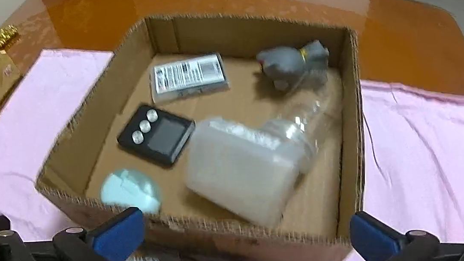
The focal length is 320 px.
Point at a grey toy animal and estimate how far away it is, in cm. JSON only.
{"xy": [291, 67], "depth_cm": 31.8}
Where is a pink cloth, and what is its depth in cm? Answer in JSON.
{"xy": [446, 172], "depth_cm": 29.6}
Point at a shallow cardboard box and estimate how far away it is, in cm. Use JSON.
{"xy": [310, 238], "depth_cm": 18.9}
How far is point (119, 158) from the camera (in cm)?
30.3
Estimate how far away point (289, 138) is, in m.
0.250
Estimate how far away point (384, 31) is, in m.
0.450
